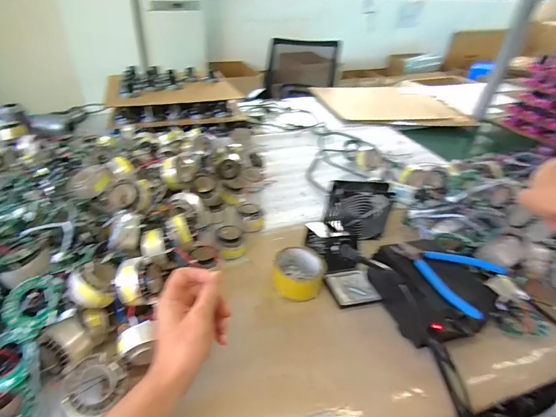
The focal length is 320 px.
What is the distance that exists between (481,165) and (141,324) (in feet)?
2.723

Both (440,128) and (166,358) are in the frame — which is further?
(440,128)

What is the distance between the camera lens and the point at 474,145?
1.451 meters

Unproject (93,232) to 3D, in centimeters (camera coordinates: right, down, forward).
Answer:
(-29.7, 3.8, 49.0)

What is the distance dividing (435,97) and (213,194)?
1296mm

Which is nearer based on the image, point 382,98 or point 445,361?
point 445,361

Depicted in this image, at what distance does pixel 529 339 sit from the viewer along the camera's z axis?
54.9 centimetres

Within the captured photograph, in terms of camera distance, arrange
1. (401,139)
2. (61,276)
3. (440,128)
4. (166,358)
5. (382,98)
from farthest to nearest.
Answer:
(382,98) → (440,128) → (401,139) → (61,276) → (166,358)

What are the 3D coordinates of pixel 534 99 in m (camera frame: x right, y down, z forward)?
(0.944, -0.406, 1.325)

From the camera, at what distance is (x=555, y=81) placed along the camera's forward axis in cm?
125.7

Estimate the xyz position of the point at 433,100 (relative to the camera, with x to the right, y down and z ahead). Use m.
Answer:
(0.684, -0.485, 1.538)

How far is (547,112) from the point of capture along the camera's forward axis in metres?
1.294

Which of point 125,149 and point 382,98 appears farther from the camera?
point 382,98

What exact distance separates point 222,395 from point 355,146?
30.65 inches

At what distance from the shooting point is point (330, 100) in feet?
5.989

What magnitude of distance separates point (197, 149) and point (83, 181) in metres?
0.362

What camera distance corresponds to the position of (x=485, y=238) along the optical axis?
1.946 ft

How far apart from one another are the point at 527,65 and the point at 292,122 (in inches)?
35.96

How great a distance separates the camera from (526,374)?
49.9cm

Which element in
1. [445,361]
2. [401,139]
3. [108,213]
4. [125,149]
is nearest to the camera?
[445,361]

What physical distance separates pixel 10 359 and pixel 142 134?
0.675 metres

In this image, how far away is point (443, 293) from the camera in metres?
0.475

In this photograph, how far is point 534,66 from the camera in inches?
52.60
